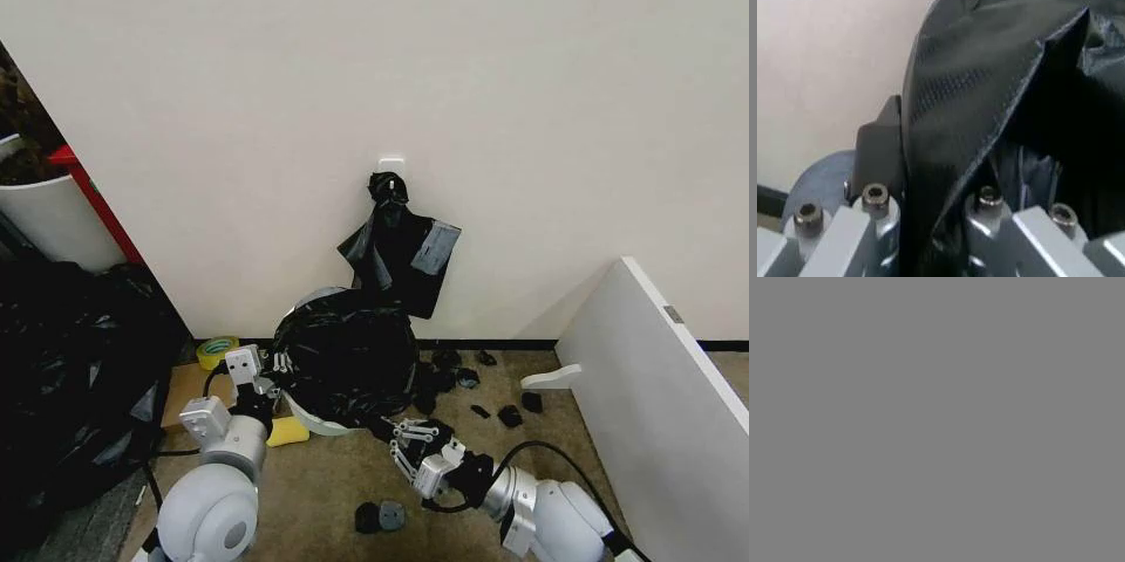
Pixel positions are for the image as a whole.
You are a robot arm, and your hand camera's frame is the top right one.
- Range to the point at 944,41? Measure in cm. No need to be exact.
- Around 11 cm
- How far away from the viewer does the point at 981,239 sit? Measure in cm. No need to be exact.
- Around 9 cm
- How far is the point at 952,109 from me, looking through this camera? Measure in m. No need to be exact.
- Around 0.10 m
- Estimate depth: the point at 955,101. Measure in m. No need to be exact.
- Around 0.10 m
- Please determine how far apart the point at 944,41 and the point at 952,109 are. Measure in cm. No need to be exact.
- Around 2 cm
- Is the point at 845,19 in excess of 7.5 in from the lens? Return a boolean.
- True
